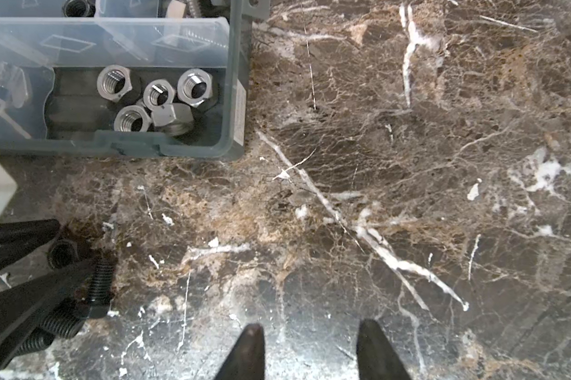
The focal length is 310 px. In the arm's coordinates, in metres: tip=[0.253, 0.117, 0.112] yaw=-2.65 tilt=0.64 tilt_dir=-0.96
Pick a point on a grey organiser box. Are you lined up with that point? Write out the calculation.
Grey organiser box: at (240, 84)
Spot straight below the gripper: (323, 276)
Gap right in the image ≈ -0.047 m
Gap up in the image ≈ 0.108 m
Image right, in the arm's axes = (cos(yaw), sin(yaw)) = (cos(-2.65), sin(-2.65)) = (-0.882, -0.472)
Image up, in the arm's axes = (-sin(yaw), cos(yaw)) = (0.472, -0.882)
Move = gap right × image right + gap up × image up = -0.047 × (-0.882, -0.472) + 0.108 × (0.472, -0.882) = (0.092, -0.073) m
New position = tip + move = (0.253, 0.117) + (0.092, -0.073) = (0.345, 0.044) m
Length of the move = √(0.092² + (-0.073)²) = 0.117 m
Lined up (within 0.02 m)? 0.117 ≥ 0.02, so no
